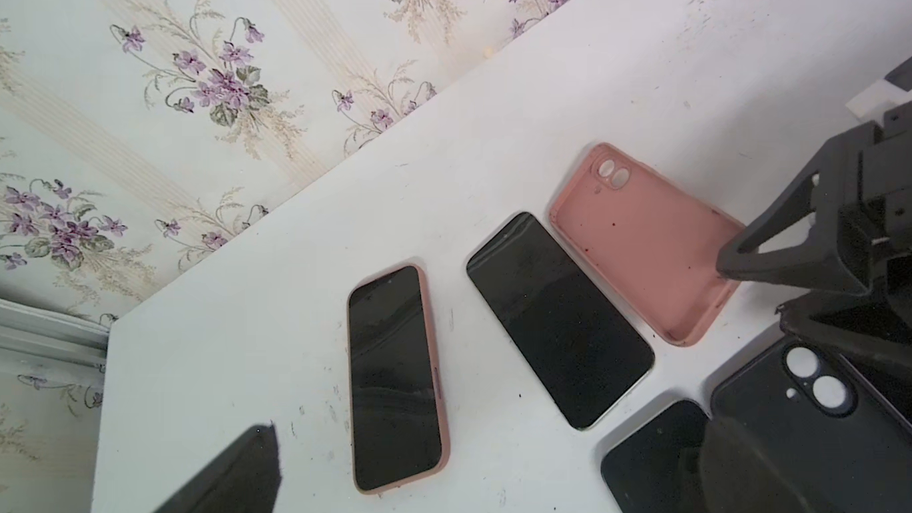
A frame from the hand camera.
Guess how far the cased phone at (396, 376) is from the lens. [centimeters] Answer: 34.5 cm.
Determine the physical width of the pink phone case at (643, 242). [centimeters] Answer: 8.8 cm.
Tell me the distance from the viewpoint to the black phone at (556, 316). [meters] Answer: 0.322 m.
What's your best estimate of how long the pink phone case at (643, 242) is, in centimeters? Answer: 14.1 cm.
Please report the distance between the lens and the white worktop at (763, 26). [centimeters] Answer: 37.9 cm.
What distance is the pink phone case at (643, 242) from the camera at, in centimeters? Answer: 32.9 cm.
